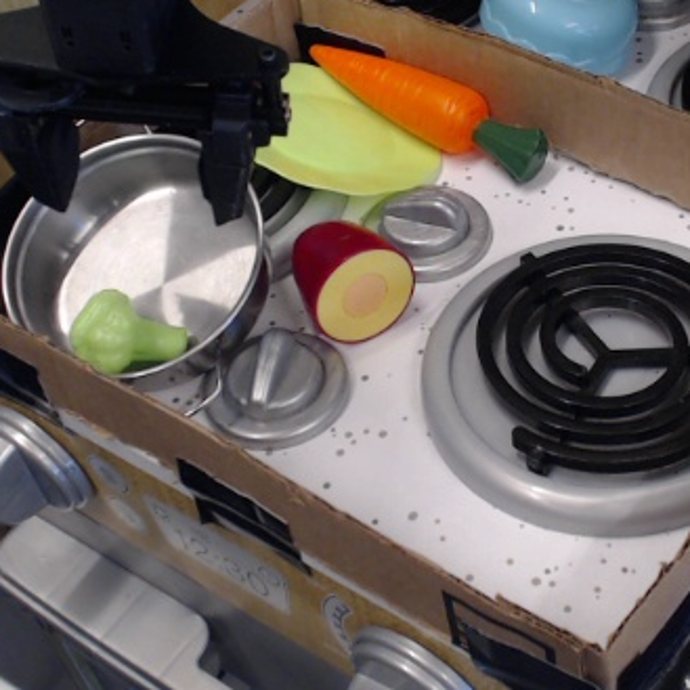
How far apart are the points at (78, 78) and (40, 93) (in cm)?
2.5
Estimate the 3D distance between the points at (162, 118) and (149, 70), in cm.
2.6
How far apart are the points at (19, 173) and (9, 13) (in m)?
0.051
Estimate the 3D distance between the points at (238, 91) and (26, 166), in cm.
7.5
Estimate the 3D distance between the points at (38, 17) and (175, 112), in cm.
4.8
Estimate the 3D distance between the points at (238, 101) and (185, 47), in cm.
2.2
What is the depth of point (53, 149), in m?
0.410
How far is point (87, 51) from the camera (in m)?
0.364
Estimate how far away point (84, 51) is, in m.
0.364
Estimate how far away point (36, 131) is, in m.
0.393
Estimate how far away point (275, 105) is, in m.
0.391
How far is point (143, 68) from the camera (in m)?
0.368
